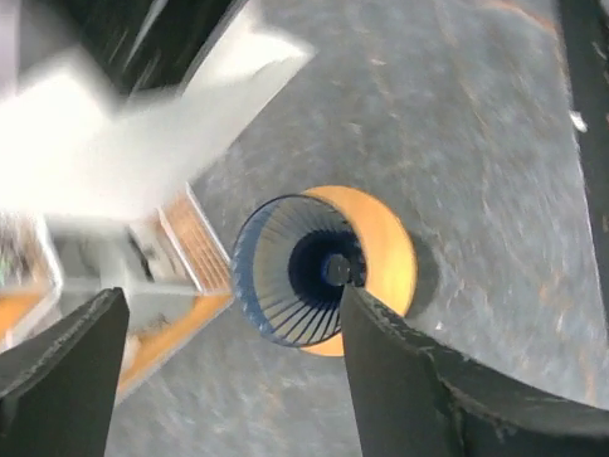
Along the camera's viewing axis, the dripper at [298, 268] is 40.1 centimeters out.
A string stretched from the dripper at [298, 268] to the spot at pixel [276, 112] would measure 24.0 centimeters.
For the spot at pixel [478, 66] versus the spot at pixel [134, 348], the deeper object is the spot at pixel [134, 348].
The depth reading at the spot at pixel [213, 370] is 59.4 centimeters.
